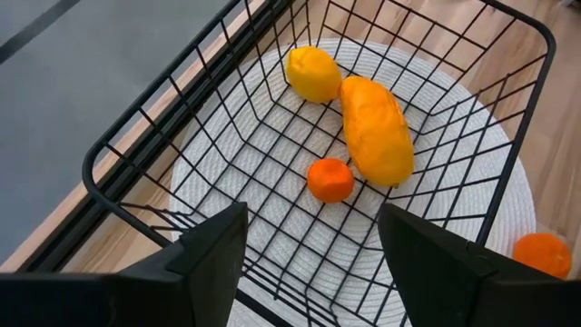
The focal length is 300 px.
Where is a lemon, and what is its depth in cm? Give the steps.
Pixel: (312, 74)
Opposite edges: (314, 47), (314, 103)
Span in the image = 103 - 47 = 56 px
Actual span: about 5.6 cm
Depth = focal length * actual span / span in the image = 300 * 5.6 / 56 = 30.0 cm
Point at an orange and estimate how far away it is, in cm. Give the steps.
Pixel: (330, 180)
Opposite edges: (307, 180), (354, 180)
Span in the image = 354 - 307 = 47 px
Actual span: about 4.3 cm
Depth = focal length * actual span / span in the image = 300 * 4.3 / 47 = 27.4 cm
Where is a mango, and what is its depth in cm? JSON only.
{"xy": [377, 127], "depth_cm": 26.2}
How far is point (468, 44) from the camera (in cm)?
37.9
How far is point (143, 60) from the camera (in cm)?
129.3
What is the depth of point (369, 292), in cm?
27.1
